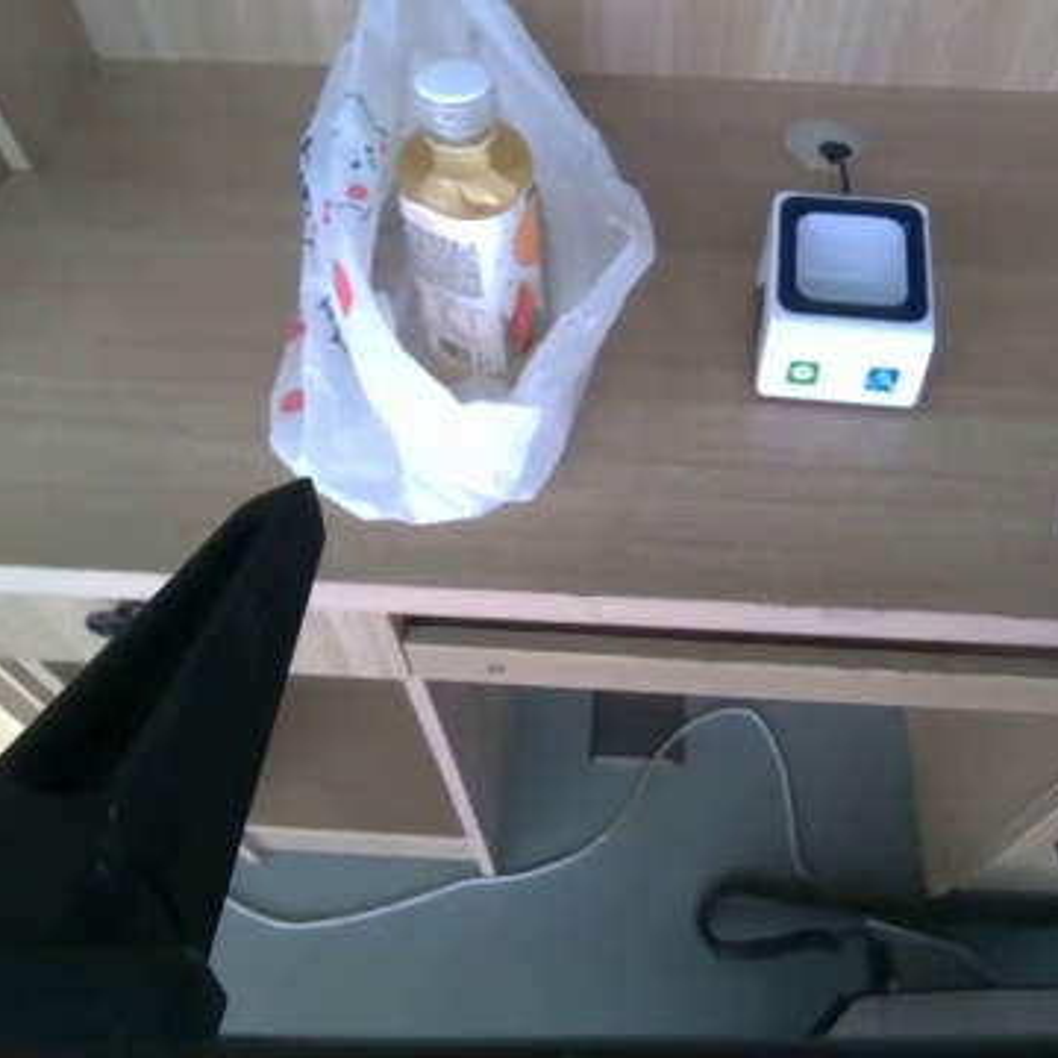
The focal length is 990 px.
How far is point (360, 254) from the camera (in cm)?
46.9
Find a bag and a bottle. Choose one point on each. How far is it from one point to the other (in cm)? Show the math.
Bag: pixel (421, 454), depth ≈ 47.7 cm
Bottle: pixel (468, 195), depth ≈ 48.1 cm
Gap in the image plane ≈ 12.9 cm
Depth gap = 48.1 - 47.7 = 0.4 cm
Total distance = √(gap in the image plane² + depth gap²) = √(12.9² + 0.4²) = 12.9 cm
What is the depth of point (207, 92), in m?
0.763
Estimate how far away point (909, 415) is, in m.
0.582
